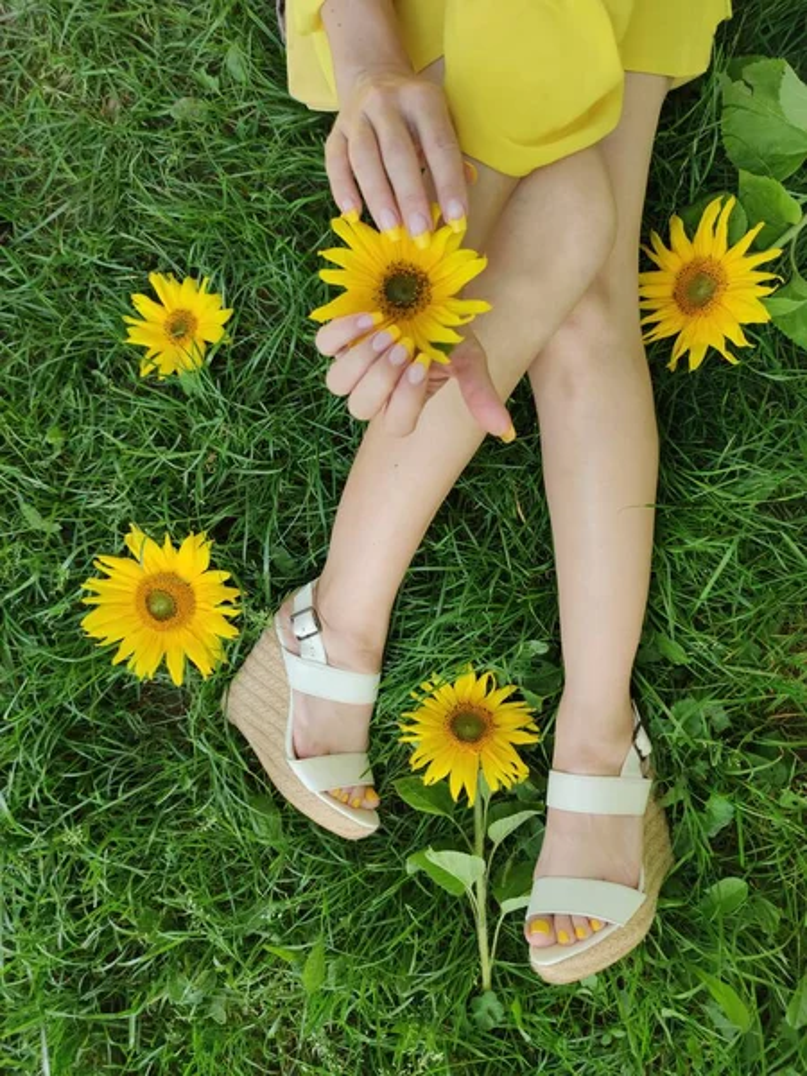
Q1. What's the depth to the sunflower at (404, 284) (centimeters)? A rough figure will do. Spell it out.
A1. Ninety-seven centimetres.

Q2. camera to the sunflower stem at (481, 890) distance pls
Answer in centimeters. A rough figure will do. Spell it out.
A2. One hundred twenty-one centimetres.

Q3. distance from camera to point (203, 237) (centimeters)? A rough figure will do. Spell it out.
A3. One hundred twenty-eight centimetres.

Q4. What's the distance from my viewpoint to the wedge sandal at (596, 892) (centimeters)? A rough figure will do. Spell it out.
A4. One hundred seventeen centimetres.

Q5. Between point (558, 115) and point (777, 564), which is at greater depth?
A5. Point (777, 564).

